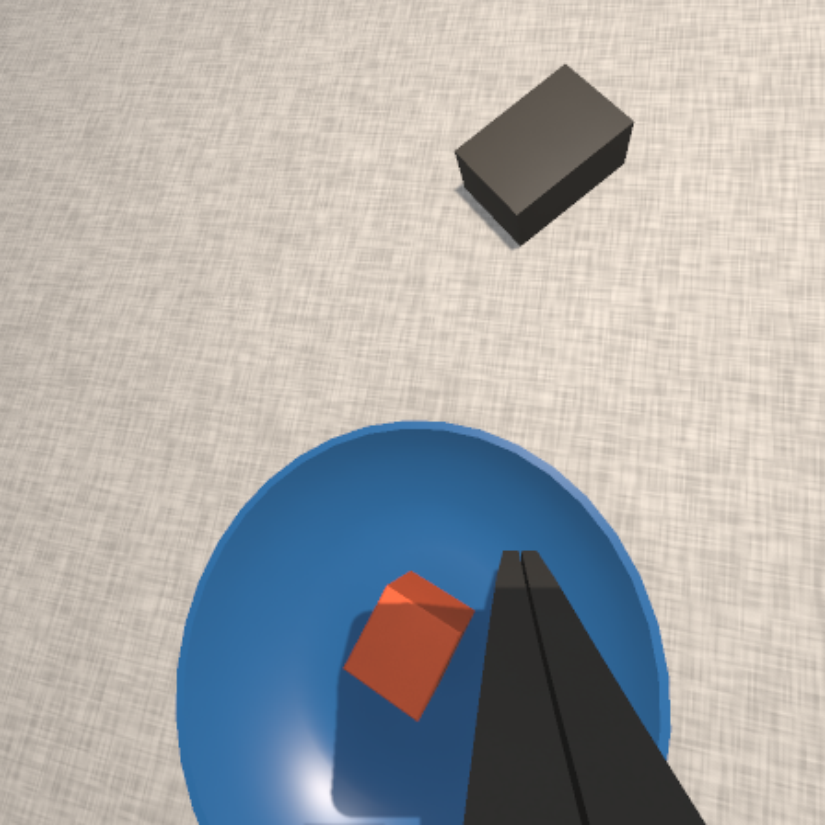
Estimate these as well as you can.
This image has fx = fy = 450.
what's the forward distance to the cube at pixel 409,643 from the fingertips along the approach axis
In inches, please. 0.3
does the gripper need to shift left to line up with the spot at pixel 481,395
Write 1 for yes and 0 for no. 1
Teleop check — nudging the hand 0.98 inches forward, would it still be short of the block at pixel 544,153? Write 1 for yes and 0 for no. 1
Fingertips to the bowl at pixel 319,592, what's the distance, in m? 0.093
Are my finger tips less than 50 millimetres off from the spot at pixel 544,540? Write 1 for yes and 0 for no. 1
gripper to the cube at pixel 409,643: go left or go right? left
